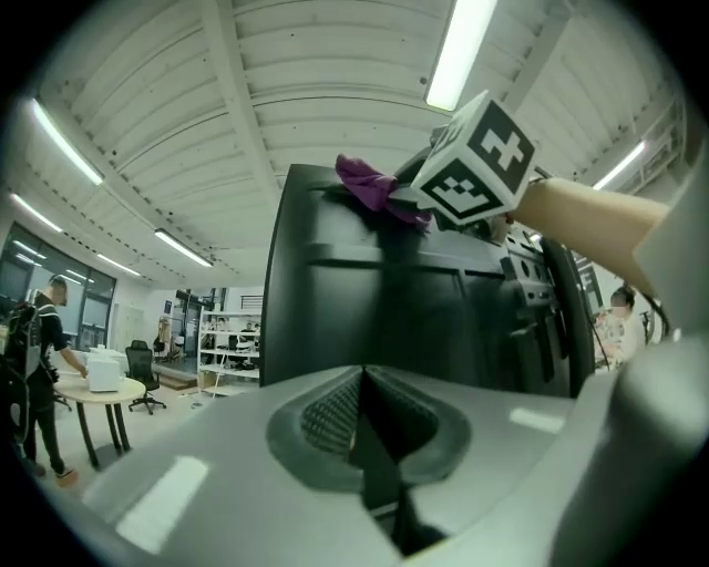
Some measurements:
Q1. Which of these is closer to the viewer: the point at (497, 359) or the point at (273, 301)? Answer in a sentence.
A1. Comparing how far the point at (497, 359) and the point at (273, 301) are from the camera, the nearer is the point at (273, 301).

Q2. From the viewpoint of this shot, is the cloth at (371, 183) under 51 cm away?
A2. yes

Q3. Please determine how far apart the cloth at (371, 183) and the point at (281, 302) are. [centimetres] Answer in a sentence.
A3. The vector from the cloth at (371, 183) to the point at (281, 302) has a length of 21.2 cm.

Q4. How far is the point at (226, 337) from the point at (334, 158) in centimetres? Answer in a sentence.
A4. The vector from the point at (226, 337) to the point at (334, 158) has a length of 391.4 cm.

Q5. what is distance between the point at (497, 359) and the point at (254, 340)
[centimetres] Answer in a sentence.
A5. The segment joining the point at (497, 359) and the point at (254, 340) has a length of 389.2 cm.

